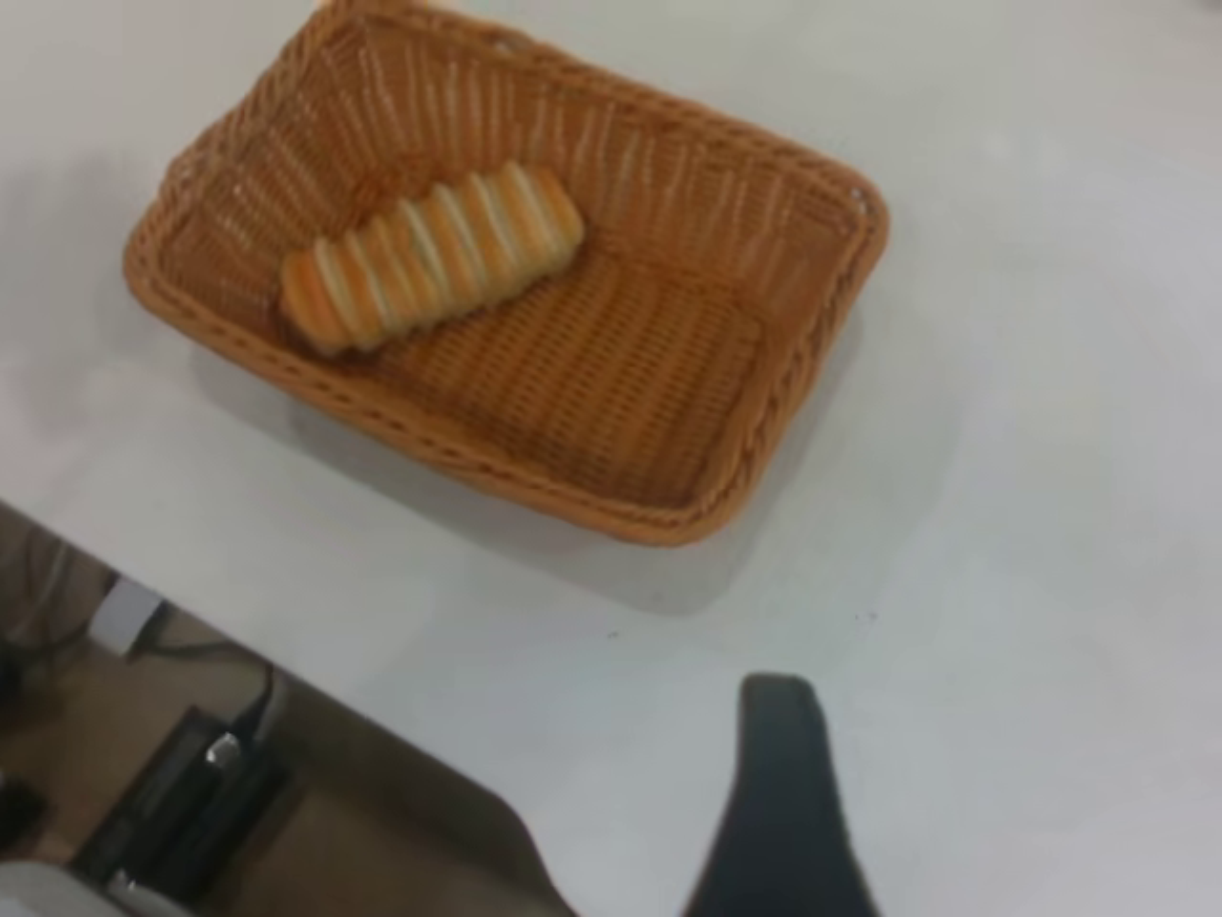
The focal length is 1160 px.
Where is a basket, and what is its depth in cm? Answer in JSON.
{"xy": [802, 383], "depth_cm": 46.2}
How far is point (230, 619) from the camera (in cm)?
53.2
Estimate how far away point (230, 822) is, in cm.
132.7
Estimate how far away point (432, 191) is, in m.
0.560
